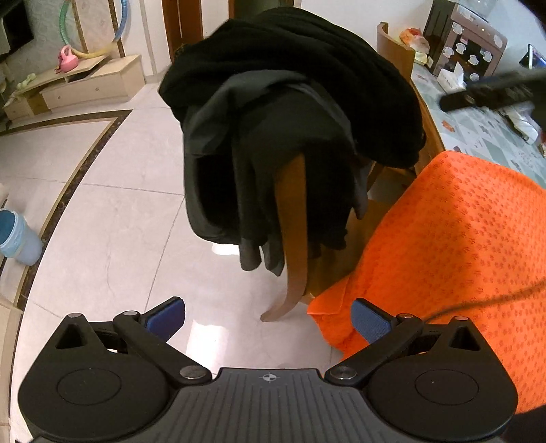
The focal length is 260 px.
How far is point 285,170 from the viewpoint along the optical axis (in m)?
0.252

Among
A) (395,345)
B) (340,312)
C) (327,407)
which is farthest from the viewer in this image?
(340,312)

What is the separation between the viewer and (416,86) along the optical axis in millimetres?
575

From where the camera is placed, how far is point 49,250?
1.066 meters

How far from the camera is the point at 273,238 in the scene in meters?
0.384

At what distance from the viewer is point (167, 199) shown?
125.9cm

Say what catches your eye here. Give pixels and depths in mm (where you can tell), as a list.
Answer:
- tissue box (450, 78): 564 mm
- blue bin (17, 239)
- orange cloth (454, 245): 334 mm

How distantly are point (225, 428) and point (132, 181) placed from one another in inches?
60.77

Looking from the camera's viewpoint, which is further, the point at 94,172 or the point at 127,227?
the point at 94,172

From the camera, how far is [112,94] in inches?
68.28

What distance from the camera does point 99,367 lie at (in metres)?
0.052

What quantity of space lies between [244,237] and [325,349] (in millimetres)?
744

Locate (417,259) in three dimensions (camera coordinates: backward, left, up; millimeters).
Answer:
(-405, -268, -42)

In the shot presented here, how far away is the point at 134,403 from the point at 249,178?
0.783 ft

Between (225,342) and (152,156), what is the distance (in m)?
1.186

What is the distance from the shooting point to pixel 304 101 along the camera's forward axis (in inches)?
8.86

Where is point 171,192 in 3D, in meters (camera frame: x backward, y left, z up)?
(-1.281, 0.518, 0.231)

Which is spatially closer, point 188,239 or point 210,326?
point 210,326
